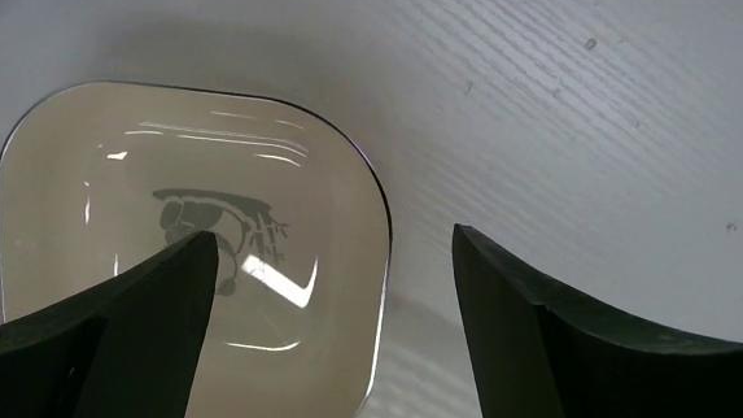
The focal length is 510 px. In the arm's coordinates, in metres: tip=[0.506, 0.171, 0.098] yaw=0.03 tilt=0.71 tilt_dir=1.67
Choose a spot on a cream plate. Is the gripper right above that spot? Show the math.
Cream plate: at (114, 169)
Going straight down, the gripper lands at: (349, 195)
Gap right in the image ≈ -0.100 m
Gap up in the image ≈ 0.011 m
Image right, in the arm's axes = (cos(yaw), sin(yaw)) = (cos(0.03), sin(0.03)) = (1.000, 0.030)
Image up, in the arm's axes = (-sin(yaw), cos(yaw)) = (-0.030, 1.000)
Move = gap right × image right + gap up × image up = -0.100 × (1.000, 0.030) + 0.011 × (-0.030, 1.000) = (-0.100, 0.008) m
New position = tip + move = (0.506, 0.171) + (-0.100, 0.008) = (0.406, 0.179) m
Length of the move = √((-0.100)² + 0.008²) = 0.100 m
Lined up (within 0.02 m)? 0.100 ≥ 0.02, so no
